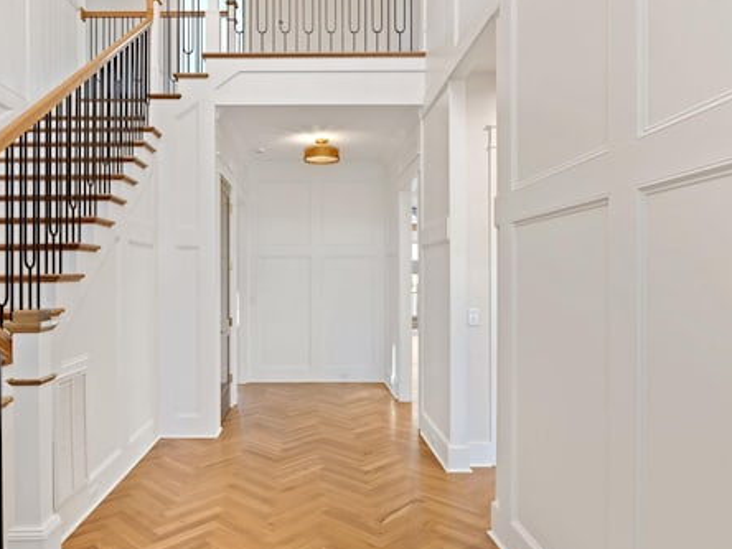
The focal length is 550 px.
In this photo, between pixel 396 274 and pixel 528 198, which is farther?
pixel 396 274

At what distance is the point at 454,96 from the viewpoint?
12.4 ft

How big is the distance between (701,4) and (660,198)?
0.48 metres

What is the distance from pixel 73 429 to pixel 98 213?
4.25ft

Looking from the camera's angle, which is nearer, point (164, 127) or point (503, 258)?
point (503, 258)

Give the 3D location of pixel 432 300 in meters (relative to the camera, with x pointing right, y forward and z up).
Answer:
(0.51, 4.43, -0.21)

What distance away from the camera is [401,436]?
4.73m

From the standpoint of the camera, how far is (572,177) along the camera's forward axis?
2.08 m

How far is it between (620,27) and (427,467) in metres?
3.09

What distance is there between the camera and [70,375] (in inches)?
112

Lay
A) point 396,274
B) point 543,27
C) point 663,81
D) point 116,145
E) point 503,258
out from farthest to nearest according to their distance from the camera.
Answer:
point 396,274 > point 116,145 > point 503,258 > point 543,27 > point 663,81

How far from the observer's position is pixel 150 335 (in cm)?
433

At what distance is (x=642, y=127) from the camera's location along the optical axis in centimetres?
163

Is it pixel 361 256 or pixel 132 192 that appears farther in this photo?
pixel 361 256

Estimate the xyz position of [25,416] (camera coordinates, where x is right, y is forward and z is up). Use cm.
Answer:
(-105, 162, -44)

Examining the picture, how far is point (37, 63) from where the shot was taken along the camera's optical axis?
15.2 ft

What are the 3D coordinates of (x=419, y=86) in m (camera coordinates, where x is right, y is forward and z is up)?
(0.44, 4.68, 1.58)

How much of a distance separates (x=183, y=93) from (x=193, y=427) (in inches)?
111

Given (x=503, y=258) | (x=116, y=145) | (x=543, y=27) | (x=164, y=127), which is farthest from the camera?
(x=164, y=127)

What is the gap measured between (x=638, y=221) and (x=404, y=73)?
134 inches

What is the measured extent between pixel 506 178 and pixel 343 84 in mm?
2353

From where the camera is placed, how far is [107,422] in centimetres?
344

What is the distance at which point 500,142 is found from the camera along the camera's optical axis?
2.82 meters
